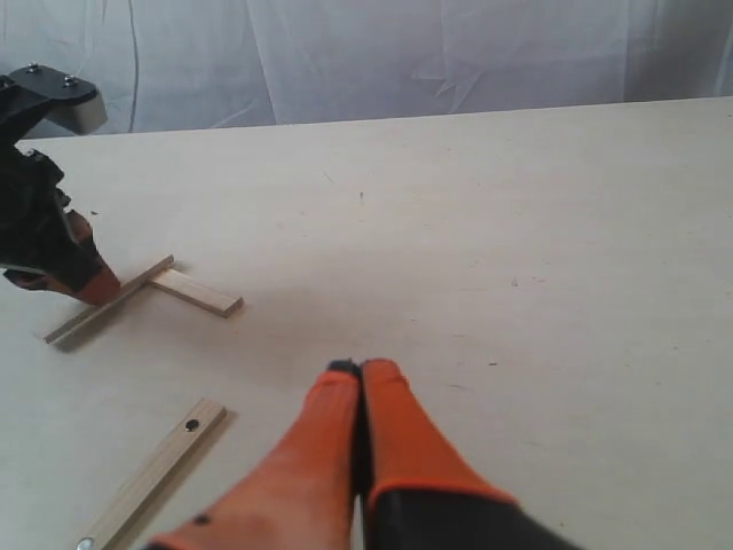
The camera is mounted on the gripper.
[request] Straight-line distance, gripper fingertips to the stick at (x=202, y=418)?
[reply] About 24.5 cm
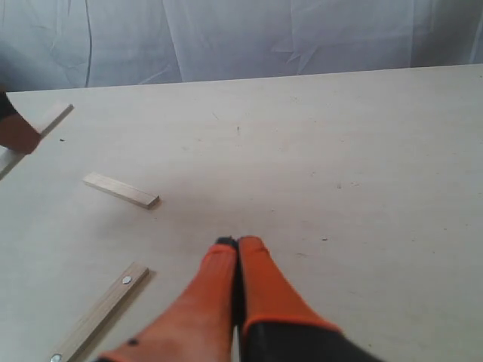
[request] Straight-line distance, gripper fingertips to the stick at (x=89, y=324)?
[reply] About 23.9 cm
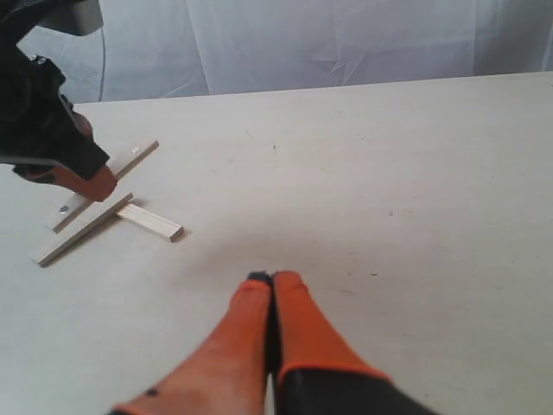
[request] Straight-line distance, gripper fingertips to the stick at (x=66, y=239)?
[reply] About 35.8 cm
